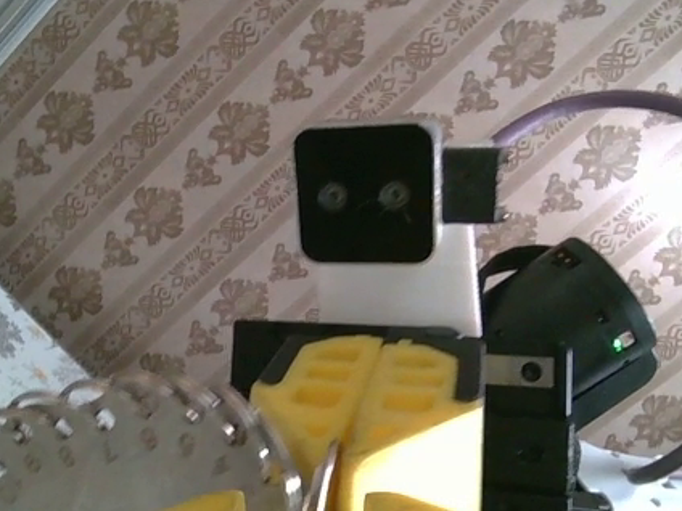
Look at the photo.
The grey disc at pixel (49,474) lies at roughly 0.115 metres from the camera.
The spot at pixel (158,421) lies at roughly 0.111 metres from the camera.
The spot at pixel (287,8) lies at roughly 0.659 metres from the camera.
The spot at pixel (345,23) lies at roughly 0.662 metres from the camera.
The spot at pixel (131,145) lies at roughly 0.684 metres from the camera.
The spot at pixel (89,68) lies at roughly 0.670 metres from the camera.
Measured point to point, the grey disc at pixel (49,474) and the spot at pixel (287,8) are 0.620 metres apart.
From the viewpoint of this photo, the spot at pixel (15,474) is 0.116 metres away.
